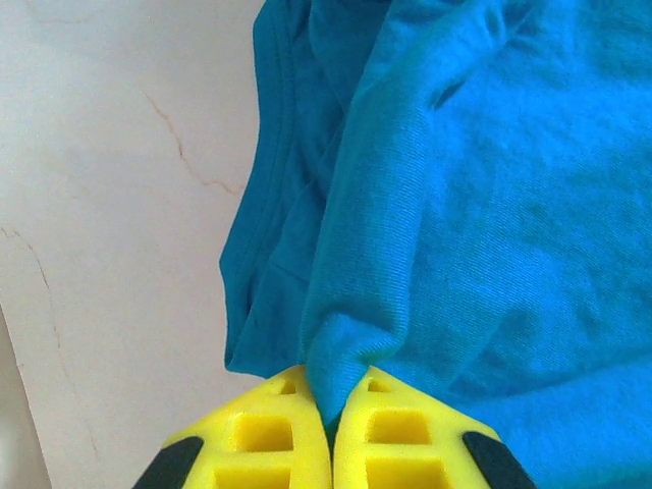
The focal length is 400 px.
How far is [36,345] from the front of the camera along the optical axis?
33.0 cm

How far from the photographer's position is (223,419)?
0.069 metres

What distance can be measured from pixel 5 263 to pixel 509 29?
15.54 inches

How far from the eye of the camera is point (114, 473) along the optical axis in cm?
31.1

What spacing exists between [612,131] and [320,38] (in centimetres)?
12.2

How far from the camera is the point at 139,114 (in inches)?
10.05

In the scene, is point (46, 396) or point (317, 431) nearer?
point (317, 431)

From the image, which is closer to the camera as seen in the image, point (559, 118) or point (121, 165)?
point (559, 118)

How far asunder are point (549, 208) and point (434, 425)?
0.091 m

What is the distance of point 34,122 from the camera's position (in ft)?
0.967

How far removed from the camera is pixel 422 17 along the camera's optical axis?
4.85 inches

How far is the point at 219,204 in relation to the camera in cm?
24.0

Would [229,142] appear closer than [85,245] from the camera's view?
Yes

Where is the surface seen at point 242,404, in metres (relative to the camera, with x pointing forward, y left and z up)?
(0.074, 0.015, -0.030)

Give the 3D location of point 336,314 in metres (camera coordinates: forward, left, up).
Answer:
(0.084, -0.002, -0.015)

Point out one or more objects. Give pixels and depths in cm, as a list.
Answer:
- t-shirt [489, 234]: 12.2 cm

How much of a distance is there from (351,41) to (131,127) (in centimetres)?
16.3

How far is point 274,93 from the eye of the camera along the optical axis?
0.652 ft
